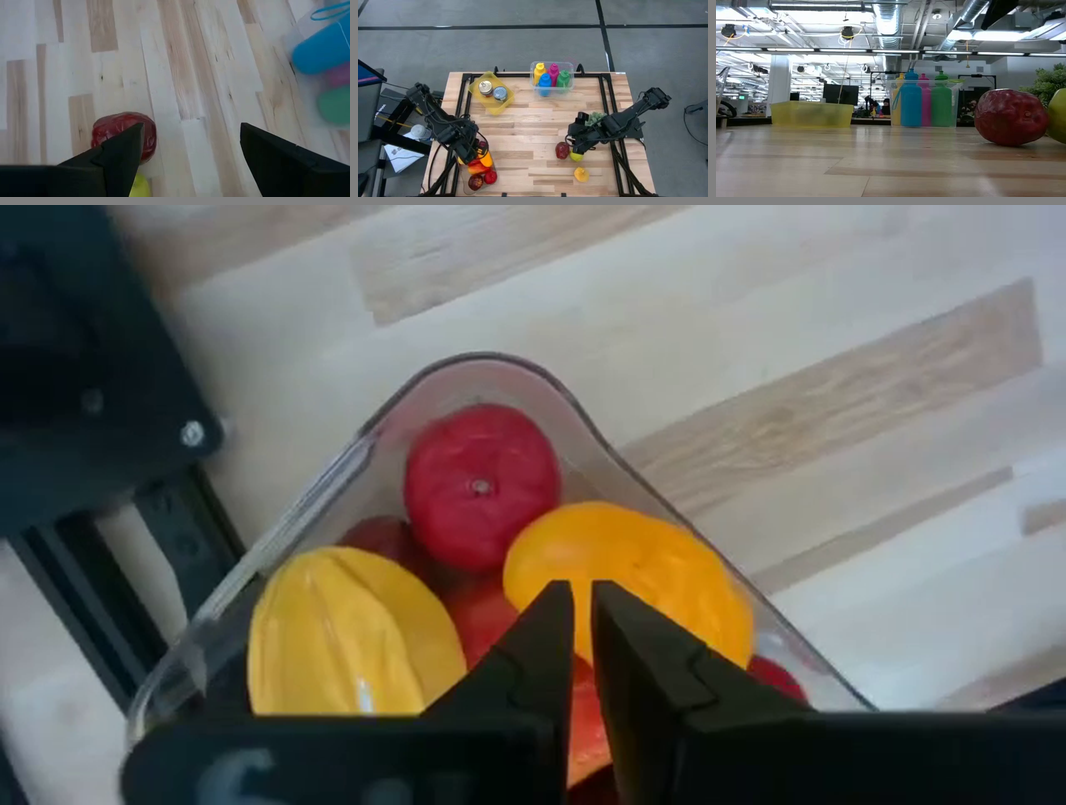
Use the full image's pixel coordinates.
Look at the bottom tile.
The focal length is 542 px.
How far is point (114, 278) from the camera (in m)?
0.202
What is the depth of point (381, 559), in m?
0.190
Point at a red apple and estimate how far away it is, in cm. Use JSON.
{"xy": [479, 483], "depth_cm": 19.4}
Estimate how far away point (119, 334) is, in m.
0.205
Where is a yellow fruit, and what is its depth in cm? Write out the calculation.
Location: (342, 640)
Opposite edges: (251, 630), (456, 630)
Size in the image = 456 - 251 = 205 px
Real size ≈ 6.8 cm
Depth = focal length * real size / size in the image = 542 * 6.8 / 205 = 18.0 cm
